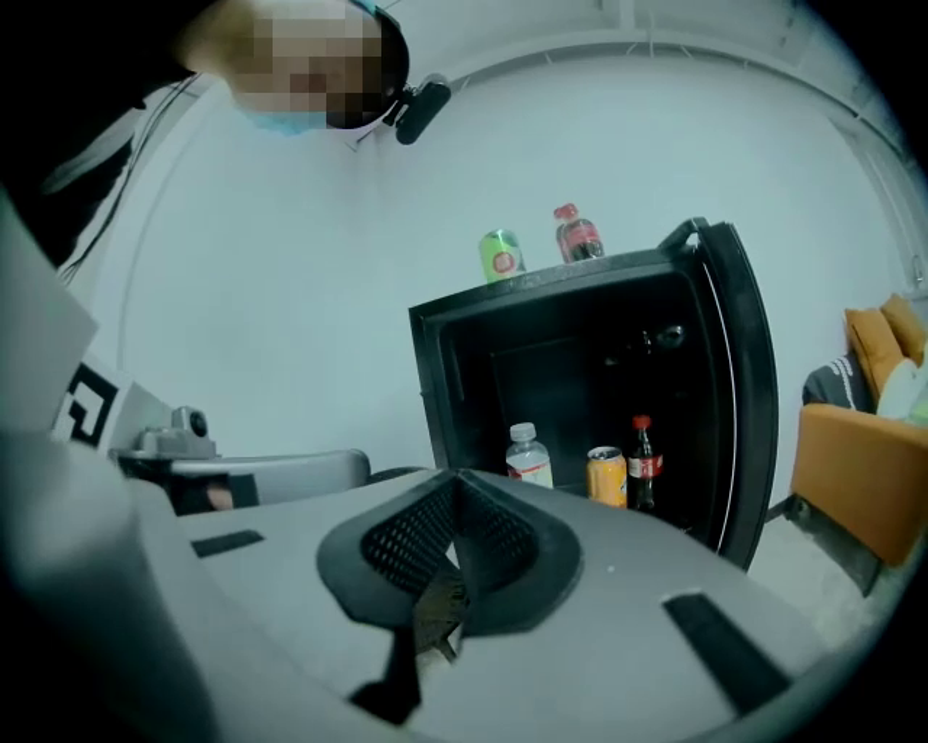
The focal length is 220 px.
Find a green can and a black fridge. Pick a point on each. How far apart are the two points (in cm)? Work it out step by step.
Green can: pixel (500, 254), depth: about 29.6 cm
Black fridge: pixel (437, 382), depth: about 25.5 cm
Difference in the image plane: about 19.9 cm
Depth difference = 29.6 - 25.5 = 4.1 cm
Straight-line distance = sqrt(difference in the image plane^2 + depth difference^2) = sqrt(19.9^2 + 4.1^2) = 20.3 cm
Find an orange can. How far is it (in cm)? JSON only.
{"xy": [608, 478], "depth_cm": 26.6}
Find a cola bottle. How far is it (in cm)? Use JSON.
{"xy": [645, 463], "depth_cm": 25.8}
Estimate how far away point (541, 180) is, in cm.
71.3
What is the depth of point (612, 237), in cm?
62.7
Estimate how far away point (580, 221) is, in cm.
29.2
